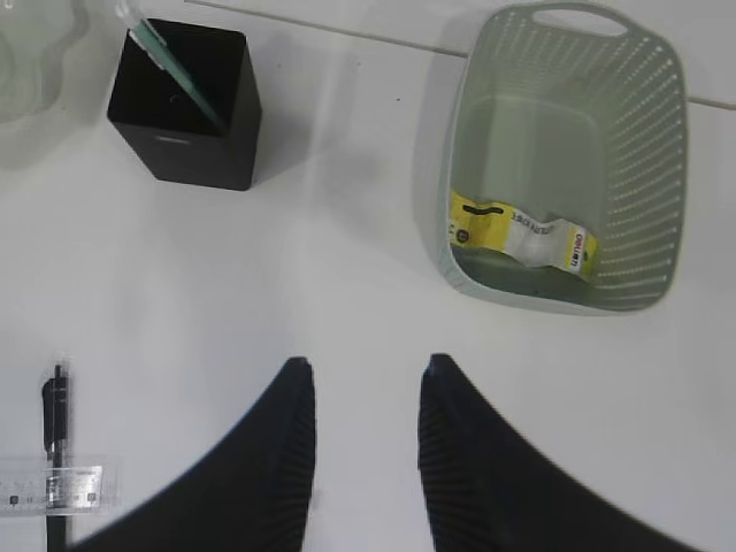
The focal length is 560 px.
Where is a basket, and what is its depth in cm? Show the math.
Location: (661, 174)
Edge pixels: (445, 138), (686, 175)
Span in the image = sqrt((686 - 445)**2 + (175 - 138)**2) = 244 px
Actual span ~ 16.1 cm
Distance = focal length * actual span / span in the image = 560 * 16.1 / 244 = 37.0 cm
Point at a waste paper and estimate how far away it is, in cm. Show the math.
Location: (523, 234)
Edge pixels: (514, 259), (526, 214)
Span in the image = sqrt((526 - 514)**2 + (259 - 214)**2) = 47 px
Actual span ~ 3.6 cm
Distance = focal length * actual span / span in the image = 560 * 3.6 / 47 = 42.9 cm
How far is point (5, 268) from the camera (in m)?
0.422
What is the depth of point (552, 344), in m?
0.432
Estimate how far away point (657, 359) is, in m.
0.434
